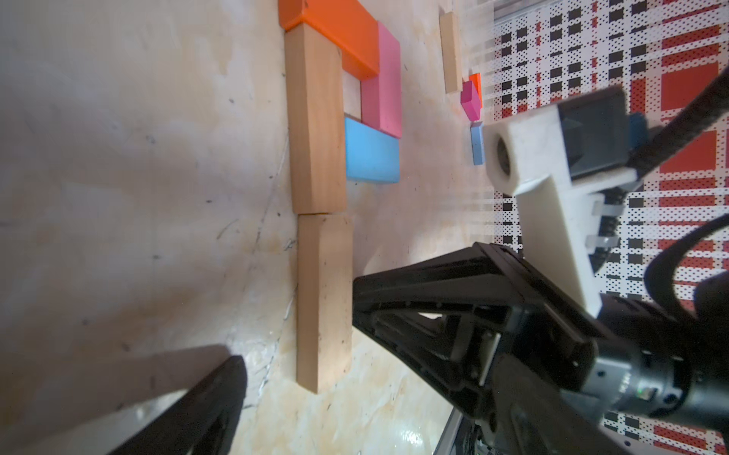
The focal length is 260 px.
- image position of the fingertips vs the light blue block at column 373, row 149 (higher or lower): lower
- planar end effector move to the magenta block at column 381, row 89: right: 0.3 inches, up: 3.4 inches
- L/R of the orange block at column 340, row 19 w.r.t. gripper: left
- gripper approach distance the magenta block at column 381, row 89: 4.4 inches
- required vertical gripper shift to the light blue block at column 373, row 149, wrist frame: up: 2.3 inches
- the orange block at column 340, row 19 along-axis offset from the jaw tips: 3.5 inches
